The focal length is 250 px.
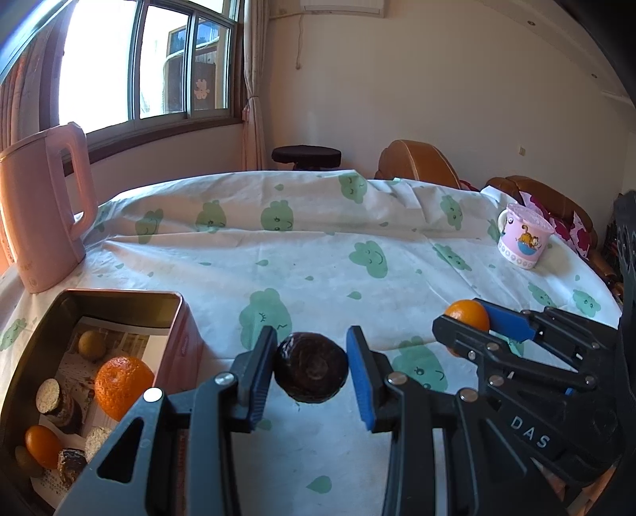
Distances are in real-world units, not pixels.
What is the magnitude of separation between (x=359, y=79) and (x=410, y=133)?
738 millimetres

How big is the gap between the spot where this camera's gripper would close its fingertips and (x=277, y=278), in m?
0.120

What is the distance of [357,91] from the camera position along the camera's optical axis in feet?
6.007

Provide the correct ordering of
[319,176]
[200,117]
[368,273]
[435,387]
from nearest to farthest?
[435,387]
[368,273]
[319,176]
[200,117]

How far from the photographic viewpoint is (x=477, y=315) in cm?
12.8

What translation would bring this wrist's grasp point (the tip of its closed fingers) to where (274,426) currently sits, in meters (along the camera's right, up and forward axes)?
(-0.022, -0.060, -0.004)

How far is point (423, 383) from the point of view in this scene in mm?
153

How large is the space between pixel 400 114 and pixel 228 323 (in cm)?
248.9

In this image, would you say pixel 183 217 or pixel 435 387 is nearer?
pixel 435 387

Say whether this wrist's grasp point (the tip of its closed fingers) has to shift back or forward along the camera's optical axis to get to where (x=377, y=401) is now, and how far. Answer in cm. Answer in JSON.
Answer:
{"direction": "back", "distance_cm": 6.2}

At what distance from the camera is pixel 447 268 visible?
273 mm

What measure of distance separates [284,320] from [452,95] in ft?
8.760

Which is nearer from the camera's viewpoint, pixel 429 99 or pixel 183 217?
pixel 183 217

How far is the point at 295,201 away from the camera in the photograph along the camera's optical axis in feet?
1.067

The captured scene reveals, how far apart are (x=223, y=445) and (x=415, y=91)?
8.651ft

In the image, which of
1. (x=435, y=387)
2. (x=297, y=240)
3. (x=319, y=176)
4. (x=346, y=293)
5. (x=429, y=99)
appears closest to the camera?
(x=435, y=387)

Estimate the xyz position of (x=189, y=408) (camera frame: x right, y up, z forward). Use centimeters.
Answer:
(-4.1, -4.6, 6.5)

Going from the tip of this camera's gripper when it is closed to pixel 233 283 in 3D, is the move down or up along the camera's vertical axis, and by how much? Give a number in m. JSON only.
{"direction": "up", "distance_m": 0.023}

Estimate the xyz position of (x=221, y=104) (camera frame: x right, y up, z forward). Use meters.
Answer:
(-0.796, 1.482, 1.668)

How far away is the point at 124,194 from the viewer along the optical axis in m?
0.308

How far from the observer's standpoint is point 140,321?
0.548 ft

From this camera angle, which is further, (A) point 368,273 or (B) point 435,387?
(A) point 368,273

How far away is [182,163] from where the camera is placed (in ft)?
4.351

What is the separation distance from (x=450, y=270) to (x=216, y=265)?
0.909 ft

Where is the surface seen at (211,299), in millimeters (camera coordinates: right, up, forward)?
(-92, -26, 210)

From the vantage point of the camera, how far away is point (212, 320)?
0.628 ft

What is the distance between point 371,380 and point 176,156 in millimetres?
1662
